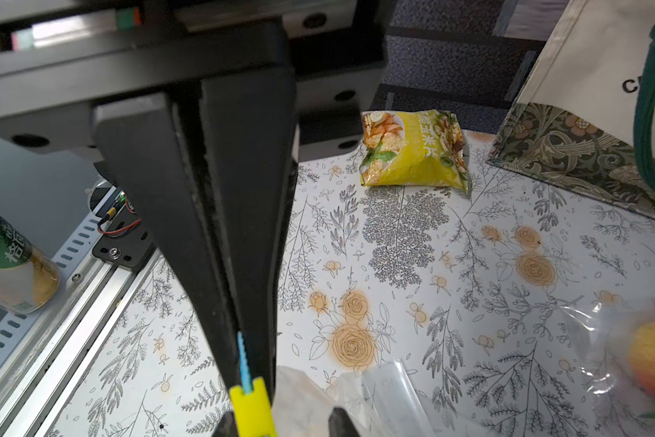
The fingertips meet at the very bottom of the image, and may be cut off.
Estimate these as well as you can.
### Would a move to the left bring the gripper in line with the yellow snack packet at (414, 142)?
No.

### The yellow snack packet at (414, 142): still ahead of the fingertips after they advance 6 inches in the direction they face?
Yes.

